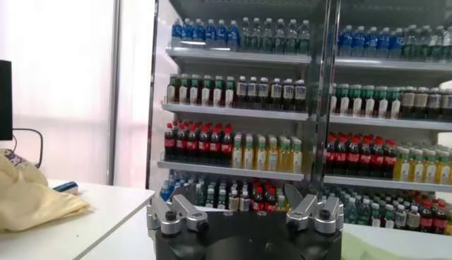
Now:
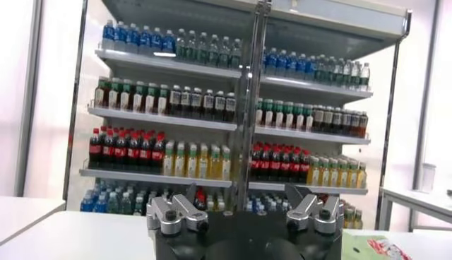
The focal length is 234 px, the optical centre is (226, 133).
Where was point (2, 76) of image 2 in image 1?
[93, 82]
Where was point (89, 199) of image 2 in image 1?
[166, 189]
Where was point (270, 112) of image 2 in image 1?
[345, 98]
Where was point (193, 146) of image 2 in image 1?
[261, 138]
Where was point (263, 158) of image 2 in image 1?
[338, 150]
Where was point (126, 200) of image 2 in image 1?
[198, 191]
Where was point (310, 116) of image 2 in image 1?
[396, 101]
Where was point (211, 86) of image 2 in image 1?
[278, 74]
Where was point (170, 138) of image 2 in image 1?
[238, 131]
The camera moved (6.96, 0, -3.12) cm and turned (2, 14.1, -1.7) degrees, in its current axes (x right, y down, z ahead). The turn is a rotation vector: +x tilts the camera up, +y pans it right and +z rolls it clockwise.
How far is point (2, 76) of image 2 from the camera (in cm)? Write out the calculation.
In image 1: (93, 82)
Lens distortion: small
Corrected for the turn = (93, 82) rotated by (-2, -14.1, 1.7) degrees = (6, 76)
Disparity in x = 6 - 2 = 4 px, too small to triangulate
Depth by eye: about 182.9 cm
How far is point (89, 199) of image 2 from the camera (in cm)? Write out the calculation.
In image 1: (166, 189)
Lens distortion: small
Corrected for the turn = (166, 189) rotated by (-2, -14.1, 1.7) degrees = (96, 201)
Disparity in x = 96 - 89 = 7 px, too small to triangulate
Depth by eye: about 137.2 cm
